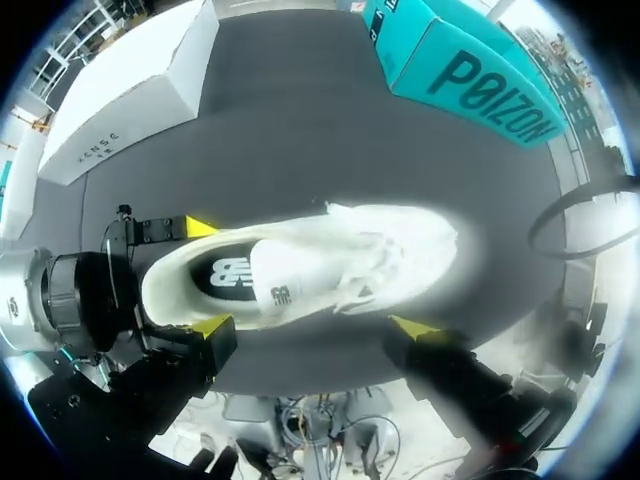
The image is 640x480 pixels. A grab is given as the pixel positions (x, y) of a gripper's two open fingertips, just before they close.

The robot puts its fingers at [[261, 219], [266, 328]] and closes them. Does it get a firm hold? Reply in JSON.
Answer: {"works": true}

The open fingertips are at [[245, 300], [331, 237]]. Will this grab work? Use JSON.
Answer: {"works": false, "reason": "slips"}

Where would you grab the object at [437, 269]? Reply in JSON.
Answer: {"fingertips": [[297, 210], [305, 320]]}

